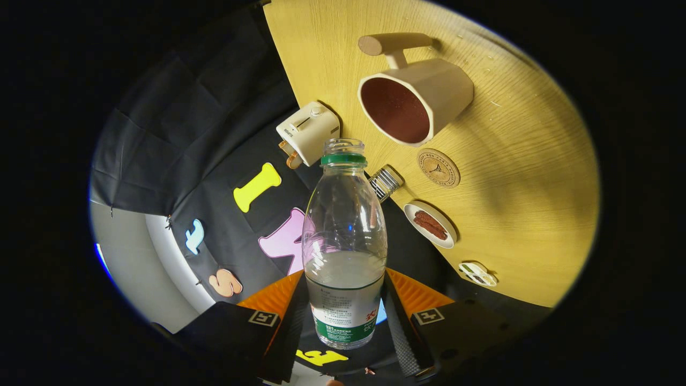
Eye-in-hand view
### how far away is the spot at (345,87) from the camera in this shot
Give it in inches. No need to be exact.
around 12 in

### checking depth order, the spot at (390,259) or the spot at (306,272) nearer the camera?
the spot at (306,272)

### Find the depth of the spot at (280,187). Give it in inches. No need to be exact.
around 30 in

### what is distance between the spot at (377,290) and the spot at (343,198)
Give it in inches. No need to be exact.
around 3 in

